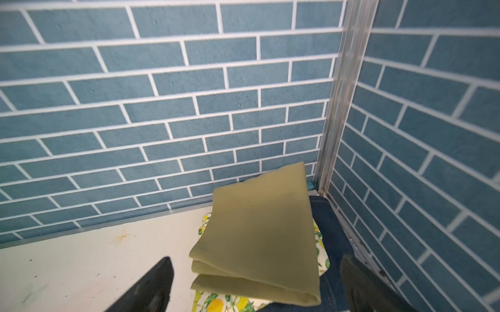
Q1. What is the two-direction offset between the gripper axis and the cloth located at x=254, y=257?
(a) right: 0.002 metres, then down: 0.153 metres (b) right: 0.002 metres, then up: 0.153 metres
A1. (a)

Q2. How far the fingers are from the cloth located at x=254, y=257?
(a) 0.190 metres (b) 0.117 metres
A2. (a)

